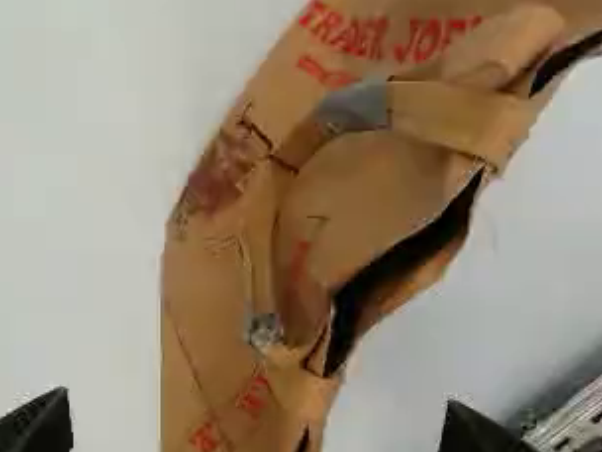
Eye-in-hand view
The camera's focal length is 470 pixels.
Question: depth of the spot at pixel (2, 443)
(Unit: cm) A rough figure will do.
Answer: About 13 cm.

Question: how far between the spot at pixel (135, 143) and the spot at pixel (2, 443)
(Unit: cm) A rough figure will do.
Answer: About 36 cm.

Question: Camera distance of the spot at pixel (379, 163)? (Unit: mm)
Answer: About 239 mm.

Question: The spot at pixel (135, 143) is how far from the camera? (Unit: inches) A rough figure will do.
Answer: About 18 in.

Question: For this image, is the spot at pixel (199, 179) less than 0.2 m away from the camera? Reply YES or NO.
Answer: NO.

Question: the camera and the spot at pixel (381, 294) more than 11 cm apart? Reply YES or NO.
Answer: YES.

